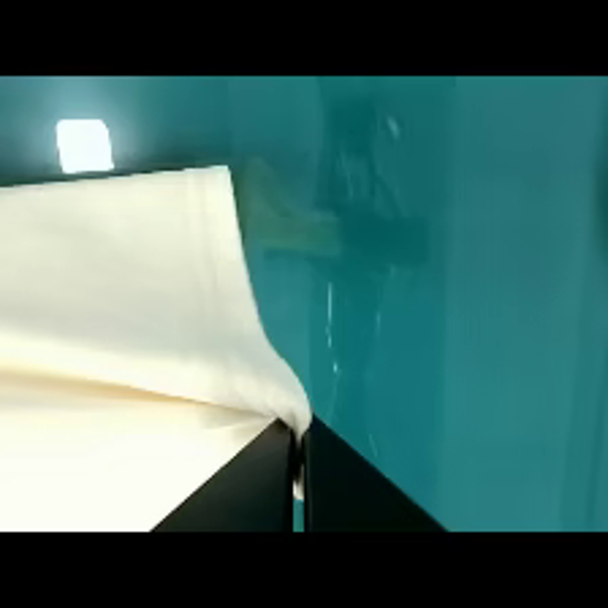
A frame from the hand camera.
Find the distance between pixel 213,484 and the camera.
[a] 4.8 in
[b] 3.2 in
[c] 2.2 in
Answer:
[a] 4.8 in
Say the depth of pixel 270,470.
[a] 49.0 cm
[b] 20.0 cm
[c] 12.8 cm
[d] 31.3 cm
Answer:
[c] 12.8 cm
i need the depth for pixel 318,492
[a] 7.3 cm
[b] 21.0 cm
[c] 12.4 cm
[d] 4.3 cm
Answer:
[c] 12.4 cm
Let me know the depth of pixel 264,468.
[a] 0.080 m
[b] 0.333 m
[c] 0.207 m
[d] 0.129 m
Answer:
[d] 0.129 m
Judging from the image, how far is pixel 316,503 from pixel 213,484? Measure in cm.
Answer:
2.1 cm
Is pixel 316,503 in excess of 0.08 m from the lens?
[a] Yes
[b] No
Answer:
[a] Yes
